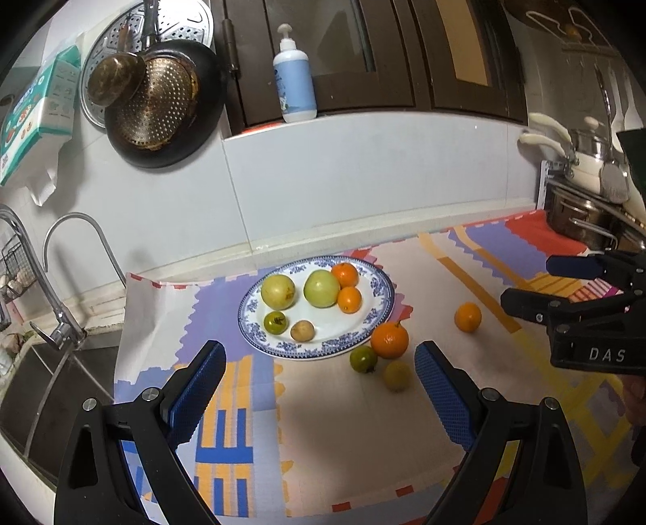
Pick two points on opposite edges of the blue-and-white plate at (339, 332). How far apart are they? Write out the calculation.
True size: about 21.2 cm
Opposite edges: (239, 325), (394, 290)
Apparent size = sqrt((394 - 239)^2 + (325 - 290)^2) = 159 px
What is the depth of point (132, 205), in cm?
34.7
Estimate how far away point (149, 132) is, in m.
0.26
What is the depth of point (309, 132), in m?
0.35
